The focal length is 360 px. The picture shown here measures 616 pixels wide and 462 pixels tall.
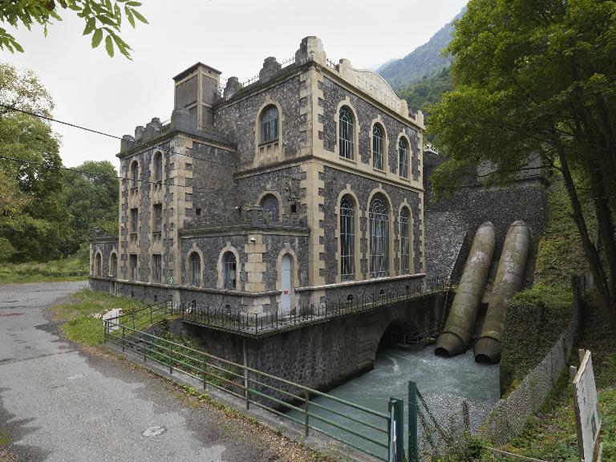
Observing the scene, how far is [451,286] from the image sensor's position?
2452cm

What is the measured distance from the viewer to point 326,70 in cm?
1712

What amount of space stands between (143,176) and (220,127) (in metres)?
5.20

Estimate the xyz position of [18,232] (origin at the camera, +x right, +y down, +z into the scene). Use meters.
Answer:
(-25.08, 0.10, 31.59)

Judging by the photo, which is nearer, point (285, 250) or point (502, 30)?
point (502, 30)

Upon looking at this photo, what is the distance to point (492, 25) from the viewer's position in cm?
1143

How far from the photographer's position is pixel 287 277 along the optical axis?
622 inches

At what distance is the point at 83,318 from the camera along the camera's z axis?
17.1 metres

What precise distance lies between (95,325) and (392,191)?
669 inches

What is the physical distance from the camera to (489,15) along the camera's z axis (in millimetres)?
10891

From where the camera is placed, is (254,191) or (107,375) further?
(254,191)

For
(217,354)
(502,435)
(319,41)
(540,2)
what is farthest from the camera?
(319,41)

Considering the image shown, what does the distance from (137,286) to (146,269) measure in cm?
152

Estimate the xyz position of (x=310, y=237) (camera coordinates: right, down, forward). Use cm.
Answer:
(9, 27, 1642)

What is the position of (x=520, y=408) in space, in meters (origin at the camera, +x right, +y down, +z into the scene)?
(4.29, 3.58, 7.34)

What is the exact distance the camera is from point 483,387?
596 inches

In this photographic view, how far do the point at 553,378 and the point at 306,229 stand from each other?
1015 cm

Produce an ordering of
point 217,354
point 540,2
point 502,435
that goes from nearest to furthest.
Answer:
point 502,435 → point 540,2 → point 217,354

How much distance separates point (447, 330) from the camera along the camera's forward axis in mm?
20016

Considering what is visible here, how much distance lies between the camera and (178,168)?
17875 mm

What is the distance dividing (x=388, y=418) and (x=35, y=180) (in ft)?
123

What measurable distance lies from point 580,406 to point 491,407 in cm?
1182
